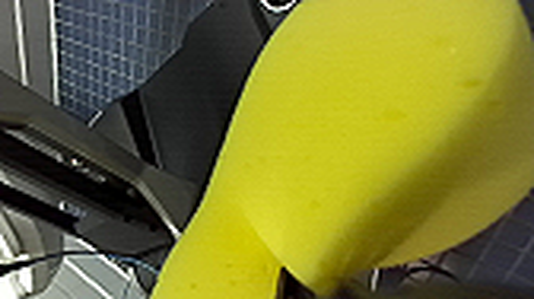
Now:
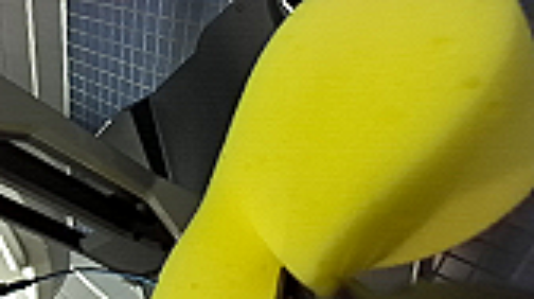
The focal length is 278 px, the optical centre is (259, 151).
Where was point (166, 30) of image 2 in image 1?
[157, 23]
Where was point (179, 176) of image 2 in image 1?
[169, 165]
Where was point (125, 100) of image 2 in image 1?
[116, 93]
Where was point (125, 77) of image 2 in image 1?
[117, 71]
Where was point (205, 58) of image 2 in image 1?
[192, 52]
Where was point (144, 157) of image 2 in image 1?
[135, 147]
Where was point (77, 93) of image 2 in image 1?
[69, 87]
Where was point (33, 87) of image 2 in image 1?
[23, 78]
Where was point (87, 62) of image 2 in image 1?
[78, 55]
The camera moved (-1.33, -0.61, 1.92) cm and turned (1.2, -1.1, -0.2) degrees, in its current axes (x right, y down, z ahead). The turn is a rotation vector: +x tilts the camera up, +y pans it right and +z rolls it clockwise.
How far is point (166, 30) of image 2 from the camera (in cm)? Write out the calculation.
Same point in image 1: (157, 23)
Lens distortion: small
With the camera's turn undone = (157, 23) rotated by (-1.2, 1.1, 0.2) degrees = (164, 30)
Parallax in x = 164 - 166 = -2 px, too small to triangulate
Depth by eye ≈ 76.6 cm
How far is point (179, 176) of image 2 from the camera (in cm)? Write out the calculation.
Same point in image 1: (169, 165)
Lens distortion: small
With the camera's turn undone = (169, 165) rotated by (-1.2, 1.1, 0.2) degrees = (175, 170)
Parallax in y = 170 - 176 = -6 px, too small to triangulate
Depth by eye ≈ 49.5 cm
